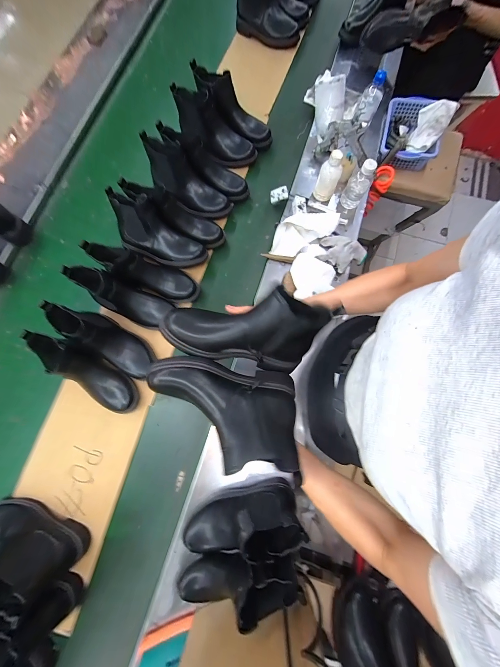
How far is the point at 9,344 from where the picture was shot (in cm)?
69.5

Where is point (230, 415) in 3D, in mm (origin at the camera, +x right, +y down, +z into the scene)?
(-30, 123, 360)

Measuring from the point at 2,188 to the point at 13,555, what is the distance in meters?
1.021

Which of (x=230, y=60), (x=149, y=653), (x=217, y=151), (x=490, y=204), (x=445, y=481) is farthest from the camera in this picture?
(x=490, y=204)

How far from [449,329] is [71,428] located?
2.614 ft

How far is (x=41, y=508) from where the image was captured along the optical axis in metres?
0.582

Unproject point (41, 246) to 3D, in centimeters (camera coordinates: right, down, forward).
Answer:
(-66.3, -27.5, 75.9)

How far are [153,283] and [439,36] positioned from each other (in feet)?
3.921

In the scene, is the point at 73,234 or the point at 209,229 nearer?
the point at 209,229

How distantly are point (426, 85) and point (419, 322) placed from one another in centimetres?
133.0

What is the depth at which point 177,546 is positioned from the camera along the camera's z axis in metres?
0.588

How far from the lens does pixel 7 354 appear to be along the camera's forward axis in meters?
0.690

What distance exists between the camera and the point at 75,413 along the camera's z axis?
62.7cm

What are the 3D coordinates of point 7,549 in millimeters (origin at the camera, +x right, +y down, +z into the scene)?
(-494, 438, 485)

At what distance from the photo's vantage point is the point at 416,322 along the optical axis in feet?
0.807

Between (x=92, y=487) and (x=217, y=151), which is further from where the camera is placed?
(x=217, y=151)

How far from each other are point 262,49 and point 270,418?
133.7 cm

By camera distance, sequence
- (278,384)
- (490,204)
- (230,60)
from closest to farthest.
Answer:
(278,384), (230,60), (490,204)

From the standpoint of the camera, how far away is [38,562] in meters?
0.483

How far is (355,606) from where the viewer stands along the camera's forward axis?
530mm

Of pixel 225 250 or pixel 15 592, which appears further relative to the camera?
pixel 225 250

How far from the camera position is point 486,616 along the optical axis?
0.151 meters

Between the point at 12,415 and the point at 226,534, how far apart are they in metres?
0.664
